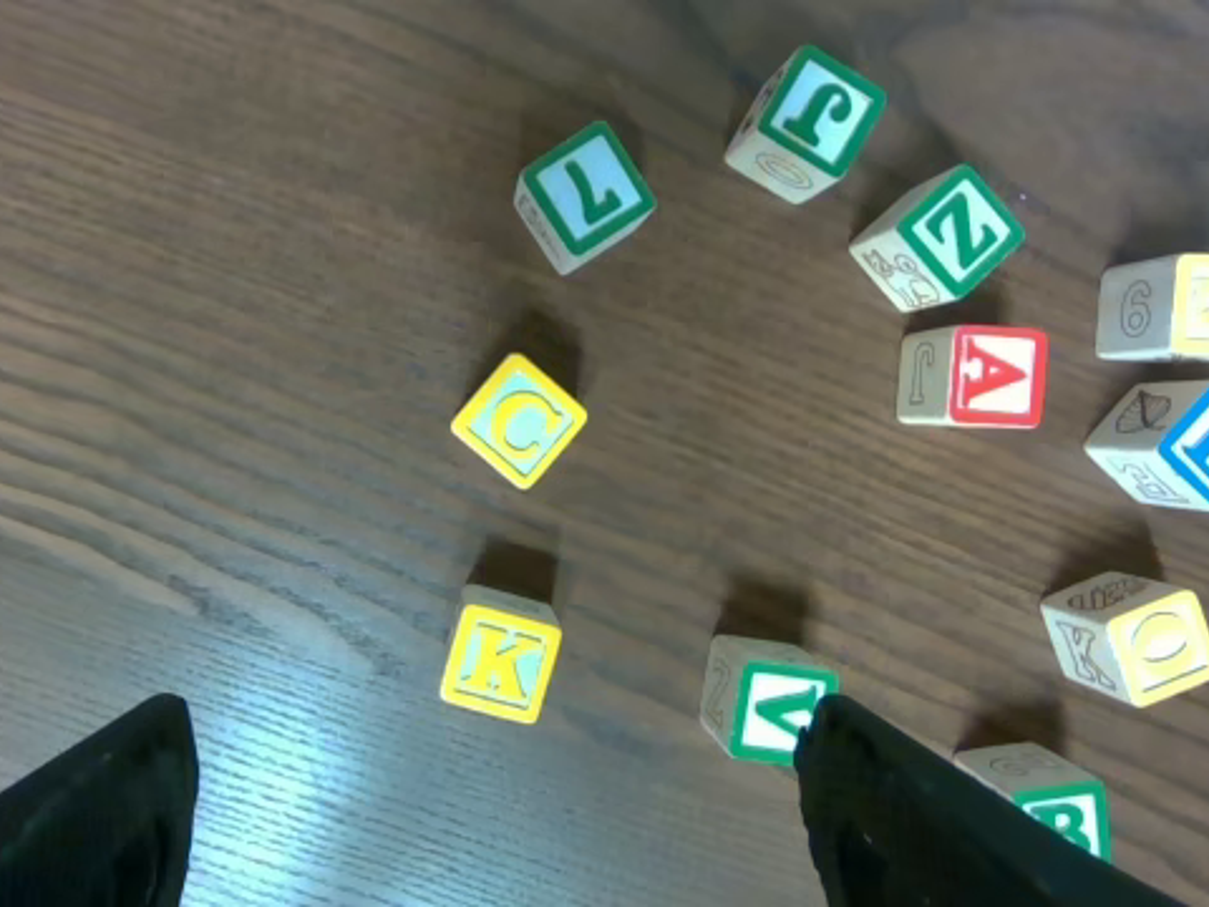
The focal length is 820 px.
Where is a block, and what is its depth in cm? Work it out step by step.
Location: (802, 134)
Edge pixels: (756, 97), (855, 157)
Size in the image = sqrt((855 - 756)^2 + (157 - 97)^2) = 116 px
Physical size ≈ 3.4 cm
Depth = focal length * physical size / size in the image = 820 * 3.4 / 116 = 24.0 cm
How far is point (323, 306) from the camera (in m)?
0.265
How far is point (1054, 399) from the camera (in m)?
0.277
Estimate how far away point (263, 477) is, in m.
0.266
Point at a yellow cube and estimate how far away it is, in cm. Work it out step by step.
Location: (517, 424)
Edge pixels: (487, 459), (552, 382)
Size in the image = sqrt((552 - 487)^2 + (459 - 382)^2) = 101 px
Physical size ≈ 2.9 cm
Depth = focal length * physical size / size in the image = 820 * 2.9 / 101 = 23.5 cm
